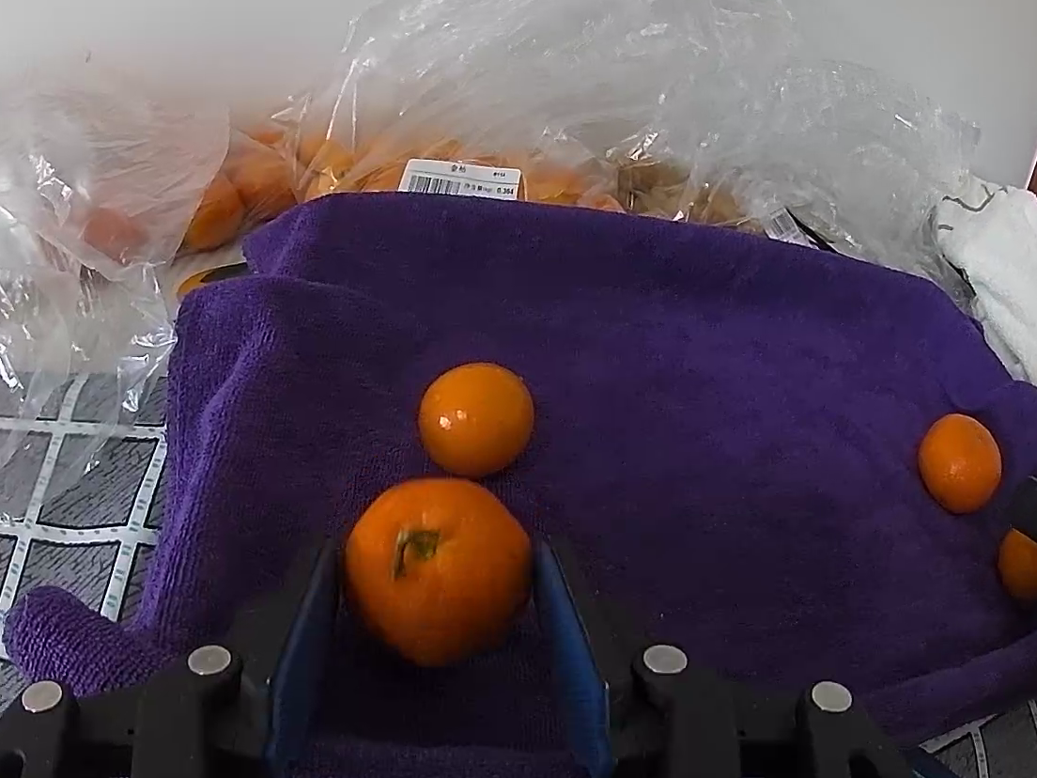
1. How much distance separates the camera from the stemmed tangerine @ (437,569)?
Roughly 10.2 cm.
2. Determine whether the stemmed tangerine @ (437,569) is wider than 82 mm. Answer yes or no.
No.
